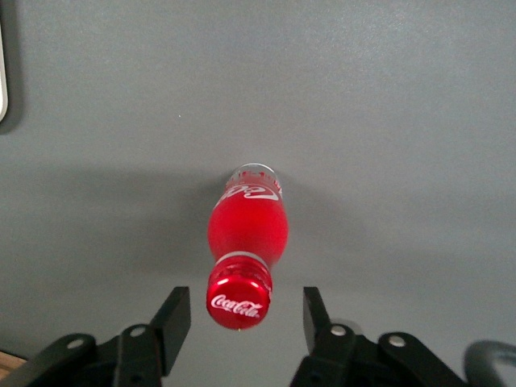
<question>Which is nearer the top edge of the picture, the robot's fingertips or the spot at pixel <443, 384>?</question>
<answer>the robot's fingertips</answer>
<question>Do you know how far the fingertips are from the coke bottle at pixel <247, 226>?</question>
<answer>~3.7 centimetres</answer>
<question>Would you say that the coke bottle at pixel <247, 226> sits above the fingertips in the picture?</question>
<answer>yes</answer>
